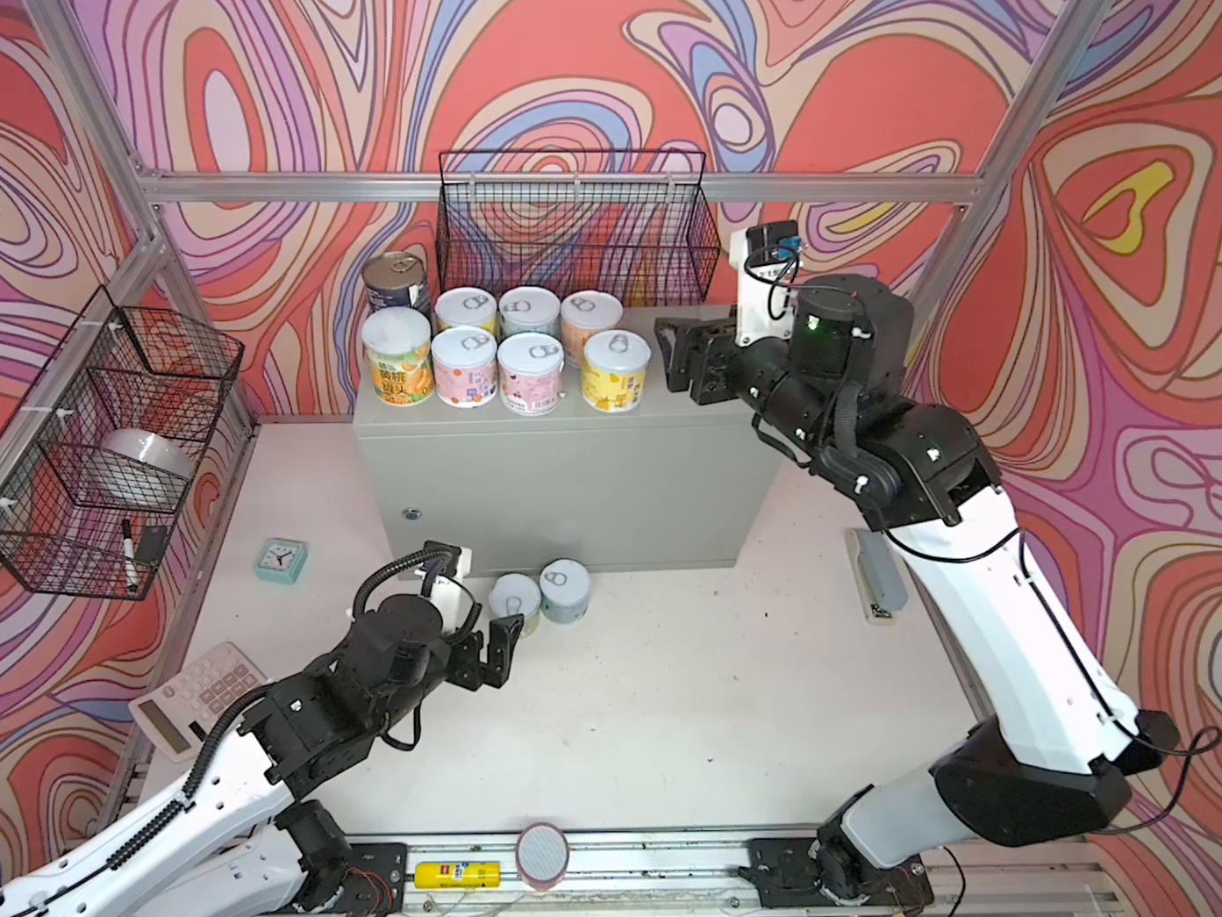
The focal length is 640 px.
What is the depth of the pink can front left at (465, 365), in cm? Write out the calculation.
Physical size ≈ 9.7 cm
Opposite edges: (465, 324), (465, 406)
Apparent size = 406 − 324 = 82 px
Distance = focal length × physical size ÷ apparent size = 640 × 9.7 ÷ 82 = 75.7 cm
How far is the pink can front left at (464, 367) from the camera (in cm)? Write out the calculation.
Physical size ≈ 7.3 cm
Opposite edges: (432, 367), (497, 367)
Apparent size = 497 − 432 = 65 px
Distance = focal length × physical size ÷ apparent size = 640 × 7.3 ÷ 65 = 71.9 cm
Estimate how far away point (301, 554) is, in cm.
100.9
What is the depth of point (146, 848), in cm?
43.9
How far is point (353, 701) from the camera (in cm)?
53.8
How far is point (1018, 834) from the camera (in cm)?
43.8
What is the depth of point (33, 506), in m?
0.697
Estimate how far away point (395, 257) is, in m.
0.768
